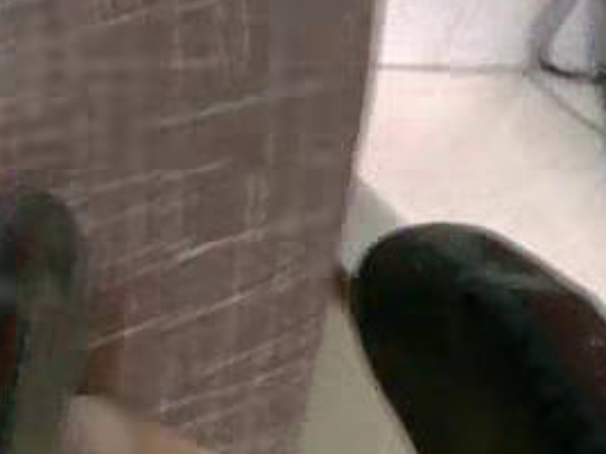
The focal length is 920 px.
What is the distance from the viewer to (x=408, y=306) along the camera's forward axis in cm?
9.3

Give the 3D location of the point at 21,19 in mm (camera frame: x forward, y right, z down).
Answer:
(158, -51, -38)

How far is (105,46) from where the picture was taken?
172 millimetres

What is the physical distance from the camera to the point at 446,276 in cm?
8.8

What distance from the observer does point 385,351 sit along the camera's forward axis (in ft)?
0.32

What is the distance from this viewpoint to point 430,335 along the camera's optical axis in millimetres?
88

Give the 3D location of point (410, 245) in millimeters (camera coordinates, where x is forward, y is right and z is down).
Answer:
(97, 11, 2)

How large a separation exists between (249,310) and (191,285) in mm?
23

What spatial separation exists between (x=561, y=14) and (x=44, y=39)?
14.75 inches

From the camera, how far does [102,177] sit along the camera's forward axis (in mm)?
179

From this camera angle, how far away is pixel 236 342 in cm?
22.6

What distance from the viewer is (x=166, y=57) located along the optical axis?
0.18m

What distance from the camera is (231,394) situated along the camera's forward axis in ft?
0.76

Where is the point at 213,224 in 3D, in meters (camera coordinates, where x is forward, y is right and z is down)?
(0.208, -0.021, -0.001)
